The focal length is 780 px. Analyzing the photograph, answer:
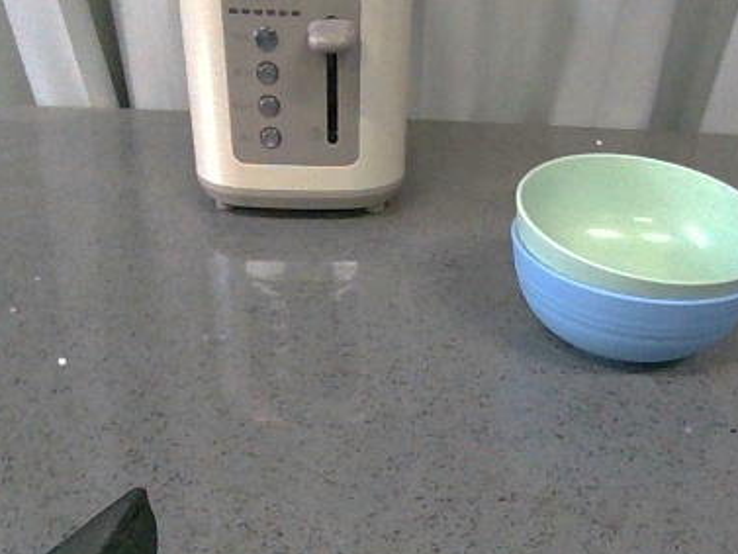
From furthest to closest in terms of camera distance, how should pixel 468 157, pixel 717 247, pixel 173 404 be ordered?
pixel 468 157, pixel 717 247, pixel 173 404

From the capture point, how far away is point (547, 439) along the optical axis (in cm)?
35.2

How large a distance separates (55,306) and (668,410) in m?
0.340

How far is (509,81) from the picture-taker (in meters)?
0.790

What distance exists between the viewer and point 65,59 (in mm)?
777

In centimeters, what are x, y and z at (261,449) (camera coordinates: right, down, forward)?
(-4.8, 7.7, 34.4)

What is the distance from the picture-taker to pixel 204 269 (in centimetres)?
49.8

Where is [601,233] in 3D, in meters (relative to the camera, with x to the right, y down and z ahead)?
(0.139, -0.025, 0.466)

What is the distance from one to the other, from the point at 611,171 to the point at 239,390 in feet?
0.817

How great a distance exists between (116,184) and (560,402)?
1.336ft

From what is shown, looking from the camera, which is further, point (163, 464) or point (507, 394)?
point (507, 394)

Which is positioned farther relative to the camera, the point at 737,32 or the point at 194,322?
the point at 737,32

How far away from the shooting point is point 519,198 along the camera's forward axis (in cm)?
40.5

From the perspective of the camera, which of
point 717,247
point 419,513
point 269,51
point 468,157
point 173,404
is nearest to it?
point 419,513

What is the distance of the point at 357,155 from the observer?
53.8 cm

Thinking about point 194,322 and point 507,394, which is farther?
point 194,322

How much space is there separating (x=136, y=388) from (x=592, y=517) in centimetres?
22.2

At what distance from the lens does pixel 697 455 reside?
343 mm

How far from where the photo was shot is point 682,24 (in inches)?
29.88

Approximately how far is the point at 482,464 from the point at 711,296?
13.0cm

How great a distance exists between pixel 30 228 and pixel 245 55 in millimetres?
194

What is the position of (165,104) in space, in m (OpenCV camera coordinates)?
(-0.202, -0.169, 0.804)

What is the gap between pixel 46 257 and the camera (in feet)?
1.683
